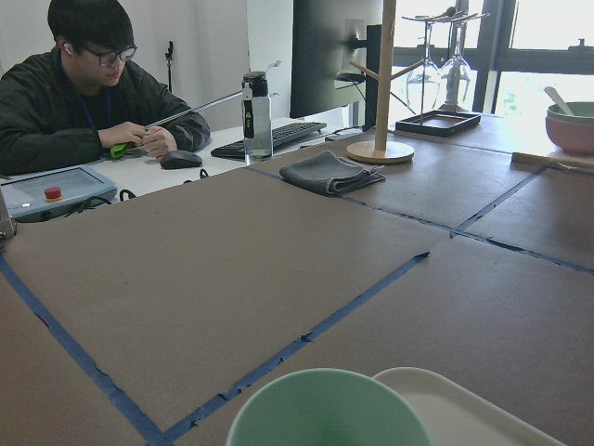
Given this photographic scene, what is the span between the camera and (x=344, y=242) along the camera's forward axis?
499 mm

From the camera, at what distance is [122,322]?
36.6cm

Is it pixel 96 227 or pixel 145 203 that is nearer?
pixel 96 227

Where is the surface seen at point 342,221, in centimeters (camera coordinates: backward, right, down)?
(-55.4, 5.8, -0.5)

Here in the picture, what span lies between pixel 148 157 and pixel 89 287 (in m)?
0.842

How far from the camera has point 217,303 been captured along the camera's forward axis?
39.1 cm

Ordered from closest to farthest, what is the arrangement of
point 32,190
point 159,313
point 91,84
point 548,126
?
point 159,313 < point 548,126 < point 32,190 < point 91,84

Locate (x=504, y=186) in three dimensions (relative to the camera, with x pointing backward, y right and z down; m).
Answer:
(-0.665, 0.319, -0.060)

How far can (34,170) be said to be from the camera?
1025 mm

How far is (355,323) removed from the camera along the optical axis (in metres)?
0.359

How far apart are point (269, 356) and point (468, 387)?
141 mm

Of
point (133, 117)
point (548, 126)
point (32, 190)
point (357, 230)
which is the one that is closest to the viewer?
point (357, 230)

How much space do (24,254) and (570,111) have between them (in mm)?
900

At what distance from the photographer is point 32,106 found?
1.055 meters

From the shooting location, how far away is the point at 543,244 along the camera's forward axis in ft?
1.579

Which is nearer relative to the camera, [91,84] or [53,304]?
[53,304]

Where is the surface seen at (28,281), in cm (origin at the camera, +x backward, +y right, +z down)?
(-43.3, -27.0, 5.6)

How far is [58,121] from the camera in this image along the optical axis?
3.606 ft

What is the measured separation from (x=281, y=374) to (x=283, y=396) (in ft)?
0.294

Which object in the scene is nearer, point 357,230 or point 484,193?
point 357,230

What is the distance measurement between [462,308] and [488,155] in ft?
1.804

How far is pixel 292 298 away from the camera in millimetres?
395

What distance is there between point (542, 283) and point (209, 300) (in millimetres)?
313
